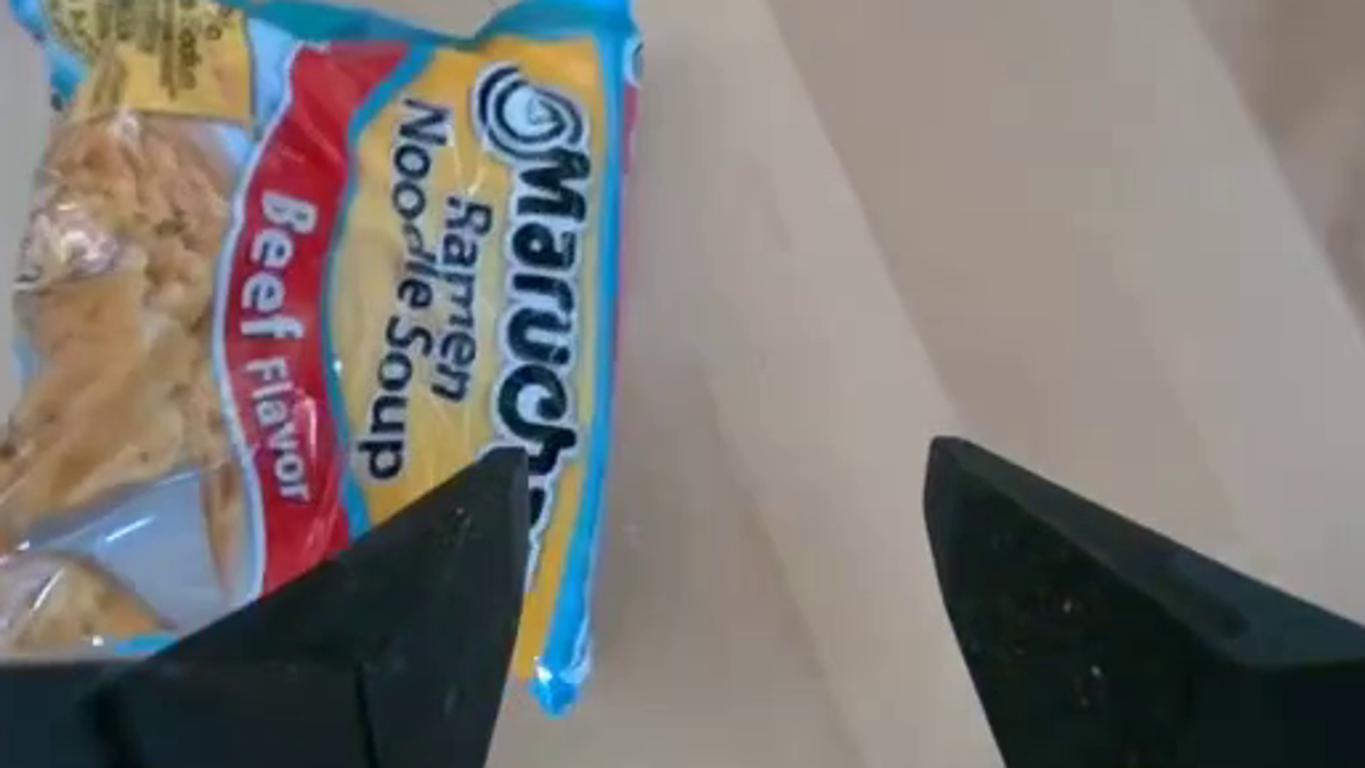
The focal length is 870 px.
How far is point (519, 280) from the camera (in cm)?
14.7
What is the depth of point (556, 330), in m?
0.15
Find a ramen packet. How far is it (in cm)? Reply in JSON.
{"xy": [322, 243], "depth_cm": 14.2}
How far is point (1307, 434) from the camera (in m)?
0.18
